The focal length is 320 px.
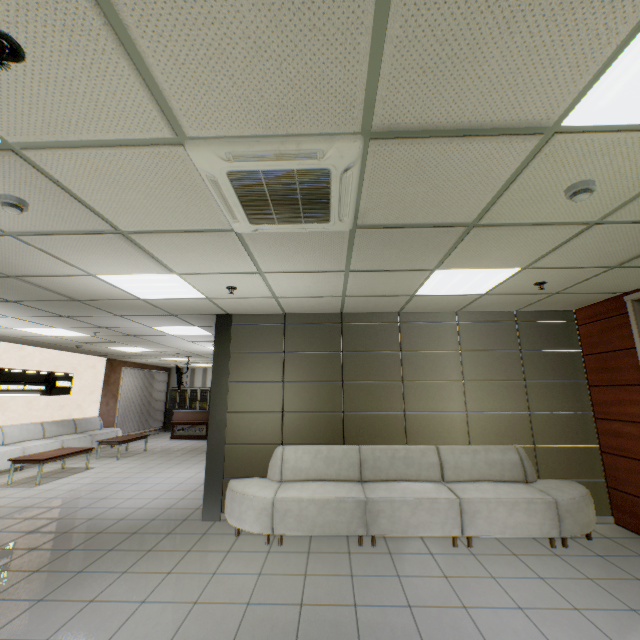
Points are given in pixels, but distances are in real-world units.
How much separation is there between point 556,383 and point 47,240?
702 cm

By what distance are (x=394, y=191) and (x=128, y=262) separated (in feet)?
9.34

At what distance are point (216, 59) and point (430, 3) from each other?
0.86 meters

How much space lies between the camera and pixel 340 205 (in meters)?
2.30

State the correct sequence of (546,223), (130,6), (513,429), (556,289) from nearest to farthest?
1. (130,6)
2. (546,223)
3. (556,289)
4. (513,429)

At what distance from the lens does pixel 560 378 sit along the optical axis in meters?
5.28

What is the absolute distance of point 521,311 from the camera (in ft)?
18.2

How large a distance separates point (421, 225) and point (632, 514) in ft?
17.4

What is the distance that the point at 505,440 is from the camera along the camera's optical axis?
201 inches

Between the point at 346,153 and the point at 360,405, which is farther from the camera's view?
the point at 360,405

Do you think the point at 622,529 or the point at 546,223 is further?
the point at 622,529

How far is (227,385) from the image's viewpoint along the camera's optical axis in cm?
540

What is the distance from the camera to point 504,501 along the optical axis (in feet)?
13.5

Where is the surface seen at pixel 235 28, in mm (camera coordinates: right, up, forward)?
(-325, 1120, 1229)

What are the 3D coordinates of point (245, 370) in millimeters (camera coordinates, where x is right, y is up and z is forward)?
(-1276, -865, 5480)

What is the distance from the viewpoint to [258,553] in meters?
3.93

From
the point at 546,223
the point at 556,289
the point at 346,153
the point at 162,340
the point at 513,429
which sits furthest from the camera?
the point at 162,340

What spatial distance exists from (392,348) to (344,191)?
3.76 metres

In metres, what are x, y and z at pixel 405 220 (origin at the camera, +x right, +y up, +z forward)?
(0.70, 0.81, 2.61)

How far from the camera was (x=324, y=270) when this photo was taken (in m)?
3.67

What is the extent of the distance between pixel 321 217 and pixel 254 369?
3618 mm

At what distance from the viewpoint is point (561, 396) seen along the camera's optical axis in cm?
521

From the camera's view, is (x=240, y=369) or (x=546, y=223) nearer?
(x=546, y=223)
